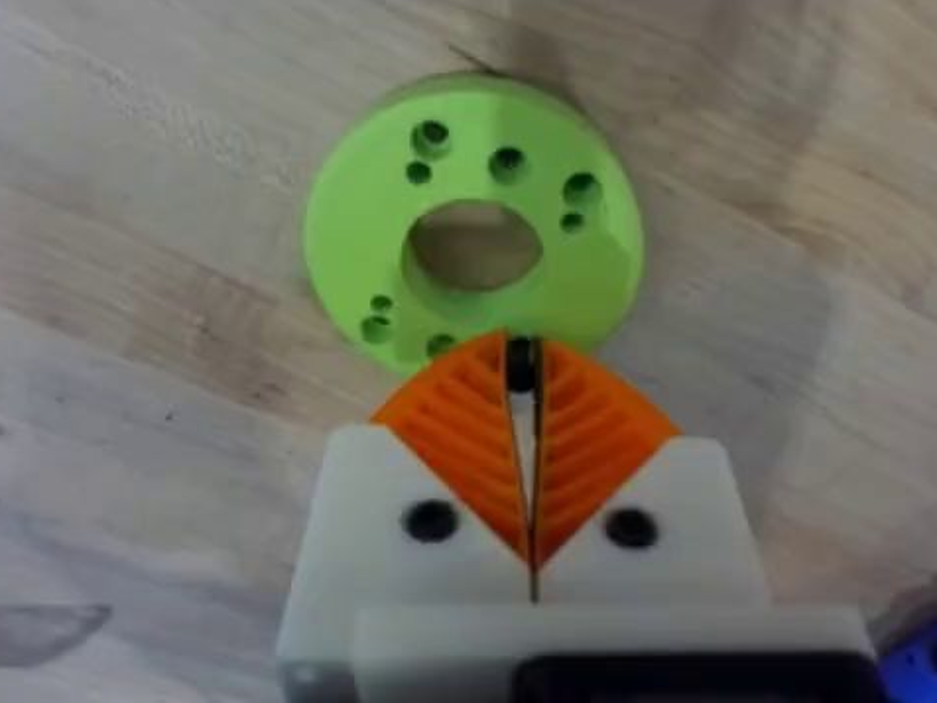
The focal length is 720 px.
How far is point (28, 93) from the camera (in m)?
0.184
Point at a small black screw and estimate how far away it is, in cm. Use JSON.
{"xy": [430, 516], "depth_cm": 14.8}
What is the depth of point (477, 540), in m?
0.139
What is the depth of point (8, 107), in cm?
18.6
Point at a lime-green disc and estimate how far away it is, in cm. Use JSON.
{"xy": [469, 138], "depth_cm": 17.1}
